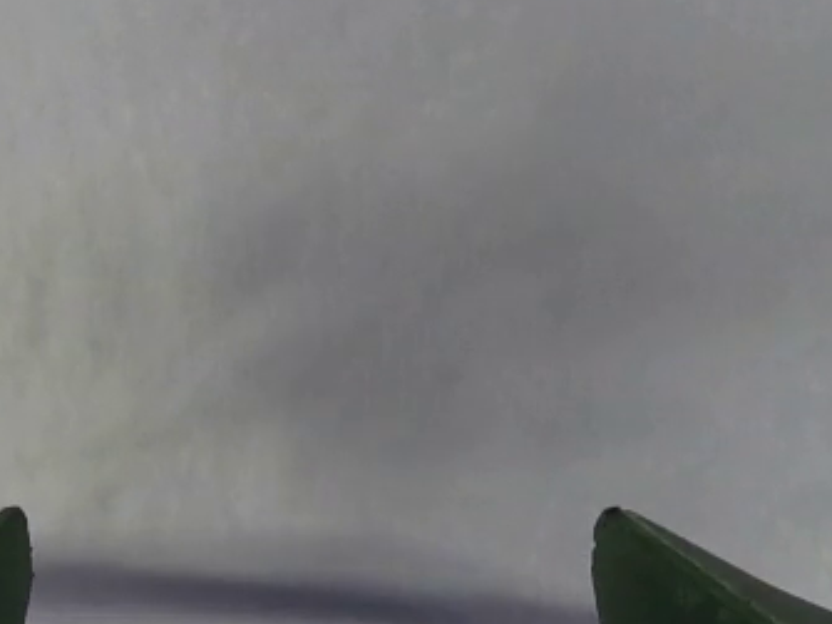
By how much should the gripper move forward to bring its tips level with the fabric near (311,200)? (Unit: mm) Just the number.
62
